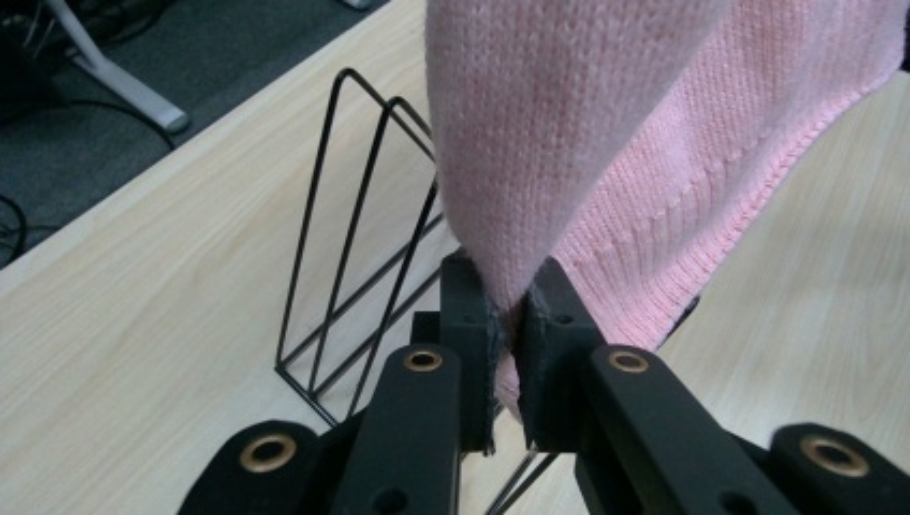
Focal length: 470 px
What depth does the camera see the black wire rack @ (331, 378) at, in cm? Somewhere near 30.6 cm.
